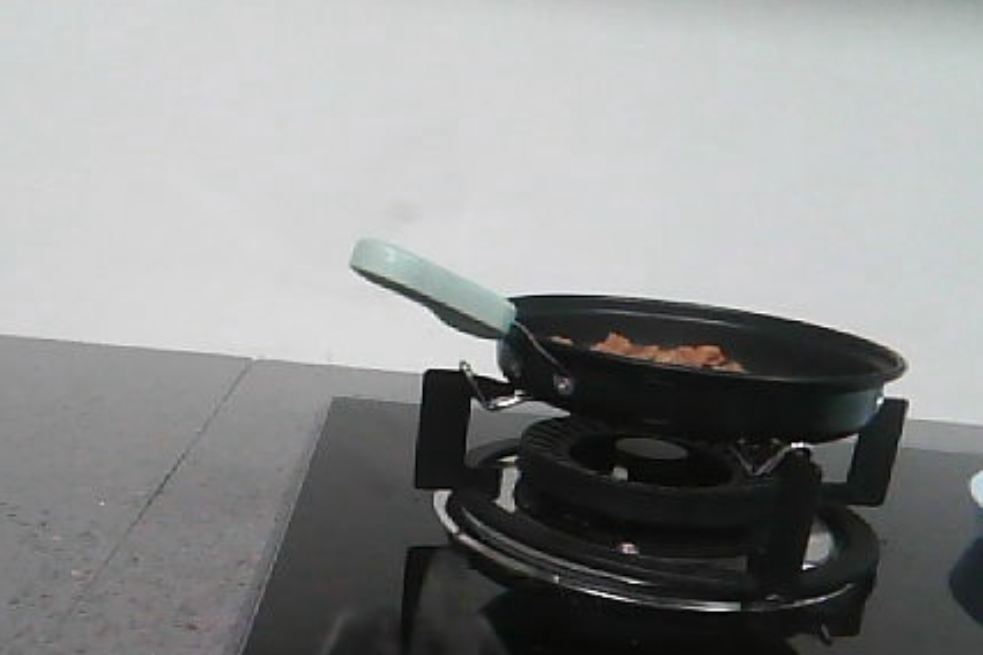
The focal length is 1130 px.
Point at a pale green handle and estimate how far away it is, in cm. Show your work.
Pixel: (428, 284)
Edge pixels: (351, 251), (509, 326)
Span in pixels = √((509 − 351)² + (326 − 251)²) = 175 px
True span ≈ 6.0 cm
Distance = focal length × true span / span in pixels = 1130 × 6.0 / 175 = 38.7 cm
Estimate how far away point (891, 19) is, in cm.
67.3
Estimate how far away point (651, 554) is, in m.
0.42
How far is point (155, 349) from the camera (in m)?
0.74
